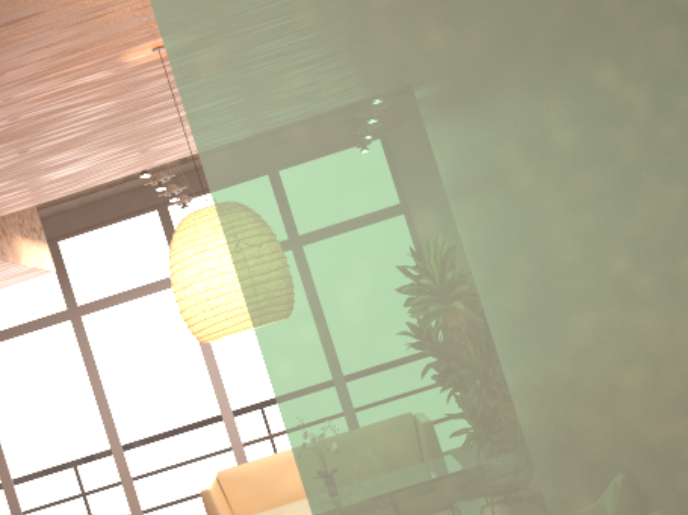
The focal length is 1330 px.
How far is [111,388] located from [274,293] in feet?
32.5

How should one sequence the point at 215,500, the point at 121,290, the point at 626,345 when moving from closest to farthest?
1. the point at 626,345
2. the point at 215,500
3. the point at 121,290

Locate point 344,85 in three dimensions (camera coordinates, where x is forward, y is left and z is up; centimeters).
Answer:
(193, 0, 25)

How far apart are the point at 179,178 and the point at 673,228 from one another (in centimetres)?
990

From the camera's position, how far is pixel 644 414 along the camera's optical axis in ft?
6.27

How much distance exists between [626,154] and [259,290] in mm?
554

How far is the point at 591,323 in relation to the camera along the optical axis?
6.29ft

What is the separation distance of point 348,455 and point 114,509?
32.8 ft

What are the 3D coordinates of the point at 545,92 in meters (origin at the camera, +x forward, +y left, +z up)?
(1.93, -0.28, 0.23)

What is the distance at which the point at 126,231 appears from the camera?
11631 mm

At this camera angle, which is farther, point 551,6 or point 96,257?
point 96,257

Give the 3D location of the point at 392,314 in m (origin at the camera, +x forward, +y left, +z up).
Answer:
(1.91, -0.07, -0.08)

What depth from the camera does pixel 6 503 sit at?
1150 cm

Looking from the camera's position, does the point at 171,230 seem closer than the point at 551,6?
No

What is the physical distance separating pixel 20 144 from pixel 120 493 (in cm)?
658

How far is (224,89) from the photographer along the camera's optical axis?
192 centimetres

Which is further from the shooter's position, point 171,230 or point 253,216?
point 171,230

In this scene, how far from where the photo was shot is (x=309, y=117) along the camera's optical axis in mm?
1924

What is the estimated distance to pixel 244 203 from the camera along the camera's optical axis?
75.4 inches

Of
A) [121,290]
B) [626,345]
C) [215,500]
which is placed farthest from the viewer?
[121,290]

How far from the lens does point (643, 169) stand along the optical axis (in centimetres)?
193

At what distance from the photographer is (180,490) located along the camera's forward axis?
1152cm

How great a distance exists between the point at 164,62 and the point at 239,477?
5.95 m
